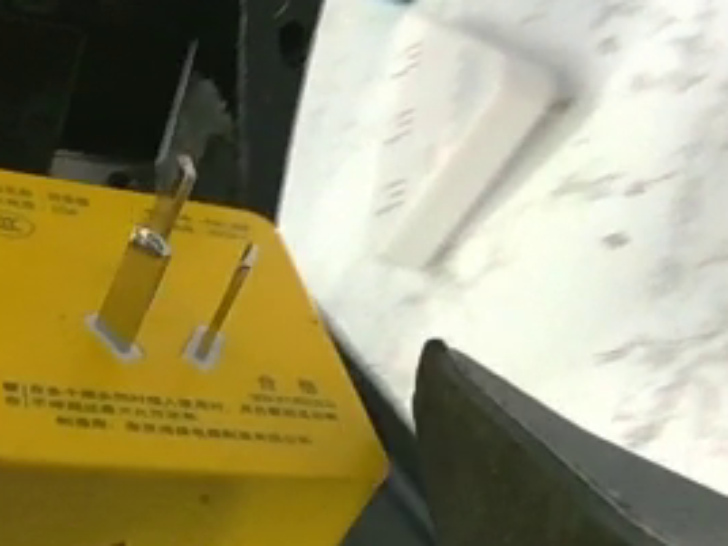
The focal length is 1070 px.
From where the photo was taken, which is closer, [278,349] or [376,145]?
[278,349]

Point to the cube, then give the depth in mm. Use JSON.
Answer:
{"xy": [110, 441], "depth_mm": 126}

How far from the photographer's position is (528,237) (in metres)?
0.557

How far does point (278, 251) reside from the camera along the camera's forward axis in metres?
0.170

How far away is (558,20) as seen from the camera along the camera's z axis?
58.4 centimetres

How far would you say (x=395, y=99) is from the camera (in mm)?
617

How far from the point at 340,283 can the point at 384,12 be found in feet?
0.609

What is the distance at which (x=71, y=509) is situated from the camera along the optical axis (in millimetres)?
127

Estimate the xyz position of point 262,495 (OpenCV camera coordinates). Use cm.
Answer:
(-1.3, 2.8, 13.7)

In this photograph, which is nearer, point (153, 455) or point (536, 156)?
point (153, 455)

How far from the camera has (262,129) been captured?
0.199 m

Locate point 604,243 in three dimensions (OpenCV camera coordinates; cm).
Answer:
(10.9, -1.4, 52.0)

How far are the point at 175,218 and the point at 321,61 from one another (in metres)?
0.609

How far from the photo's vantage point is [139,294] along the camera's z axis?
0.141 meters

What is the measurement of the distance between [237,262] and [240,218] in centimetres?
1.1

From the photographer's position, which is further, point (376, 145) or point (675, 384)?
point (376, 145)

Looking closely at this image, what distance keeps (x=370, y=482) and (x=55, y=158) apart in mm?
128

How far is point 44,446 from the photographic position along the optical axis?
0.396 feet
